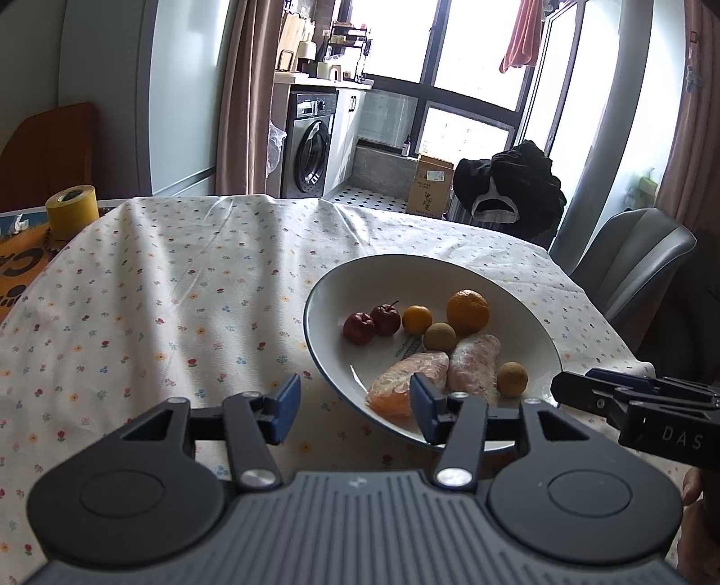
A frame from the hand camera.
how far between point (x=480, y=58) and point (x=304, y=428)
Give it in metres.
2.837 metres
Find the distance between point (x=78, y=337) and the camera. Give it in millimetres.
204 millimetres
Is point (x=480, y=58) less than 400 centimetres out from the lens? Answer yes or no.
yes
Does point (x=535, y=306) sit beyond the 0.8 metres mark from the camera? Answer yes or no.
no
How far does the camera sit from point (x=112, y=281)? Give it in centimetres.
26.7 centimetres
